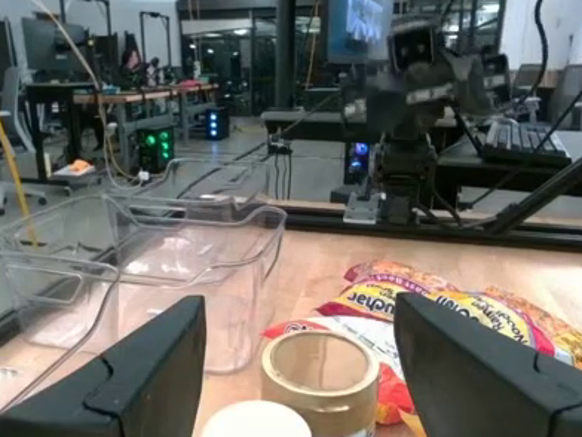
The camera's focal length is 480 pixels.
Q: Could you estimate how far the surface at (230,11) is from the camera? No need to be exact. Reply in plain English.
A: The camera is 4.97 meters from the surface at (230,11).
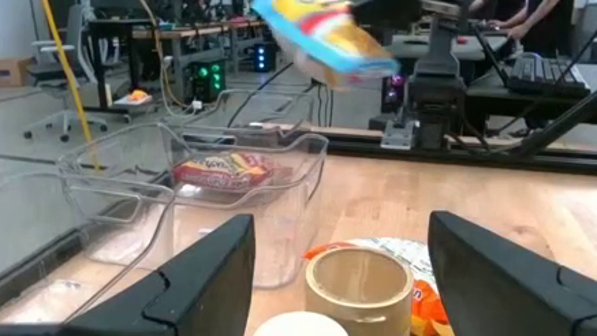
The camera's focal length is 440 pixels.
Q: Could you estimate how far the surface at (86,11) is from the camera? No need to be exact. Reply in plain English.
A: The camera is 3.52 meters from the surface at (86,11).
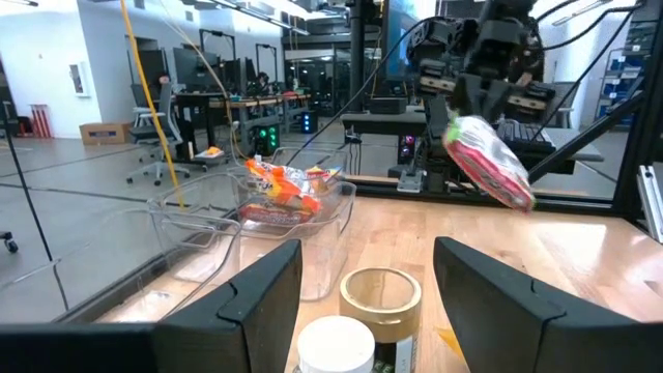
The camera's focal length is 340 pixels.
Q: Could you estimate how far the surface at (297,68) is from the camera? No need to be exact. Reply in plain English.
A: The camera is 4.96 meters from the surface at (297,68).
